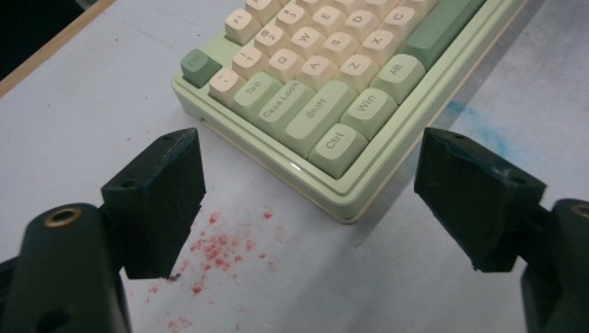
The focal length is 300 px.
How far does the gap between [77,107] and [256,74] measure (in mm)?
197

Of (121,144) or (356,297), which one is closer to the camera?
(356,297)

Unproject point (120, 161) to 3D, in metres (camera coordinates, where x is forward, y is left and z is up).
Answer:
(0.212, 0.123, 0.004)

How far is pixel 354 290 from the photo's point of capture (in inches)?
5.05

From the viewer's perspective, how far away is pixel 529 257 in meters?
0.07

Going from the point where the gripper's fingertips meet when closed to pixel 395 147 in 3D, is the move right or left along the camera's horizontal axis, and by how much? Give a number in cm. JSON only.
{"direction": "right", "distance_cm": 4.0}

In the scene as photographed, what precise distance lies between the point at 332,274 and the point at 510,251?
7.4 cm

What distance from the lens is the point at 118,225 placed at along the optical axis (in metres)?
0.07

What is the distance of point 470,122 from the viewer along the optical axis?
0.15 m

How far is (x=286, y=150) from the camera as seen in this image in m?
0.14

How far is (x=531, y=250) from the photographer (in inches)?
2.81

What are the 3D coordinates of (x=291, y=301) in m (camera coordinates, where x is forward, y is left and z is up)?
(0.134, 0.002, -0.060)

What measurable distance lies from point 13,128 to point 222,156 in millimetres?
236

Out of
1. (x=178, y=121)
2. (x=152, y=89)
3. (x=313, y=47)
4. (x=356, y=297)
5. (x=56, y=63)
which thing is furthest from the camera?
(x=56, y=63)

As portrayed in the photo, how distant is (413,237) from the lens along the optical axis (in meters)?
0.13

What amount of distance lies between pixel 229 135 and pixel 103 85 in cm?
17.3

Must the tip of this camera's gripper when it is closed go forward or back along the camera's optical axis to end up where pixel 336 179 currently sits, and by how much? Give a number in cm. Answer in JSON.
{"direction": "forward", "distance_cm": 2.5}

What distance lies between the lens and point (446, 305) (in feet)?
0.38

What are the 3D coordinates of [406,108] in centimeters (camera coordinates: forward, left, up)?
(13.8, -5.1, 2.7)

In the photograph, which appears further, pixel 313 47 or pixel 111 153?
pixel 111 153

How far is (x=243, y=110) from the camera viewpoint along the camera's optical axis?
157 millimetres

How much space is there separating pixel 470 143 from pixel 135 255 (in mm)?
98

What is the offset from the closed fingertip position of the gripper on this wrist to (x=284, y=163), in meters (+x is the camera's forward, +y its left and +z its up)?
(0.036, 0.010, -0.003)

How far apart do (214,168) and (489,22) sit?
0.547 feet

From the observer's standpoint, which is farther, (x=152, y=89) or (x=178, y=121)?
(x=152, y=89)

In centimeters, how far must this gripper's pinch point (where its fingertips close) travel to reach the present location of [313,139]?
3.2

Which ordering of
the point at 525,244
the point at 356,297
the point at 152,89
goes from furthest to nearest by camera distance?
the point at 152,89
the point at 356,297
the point at 525,244
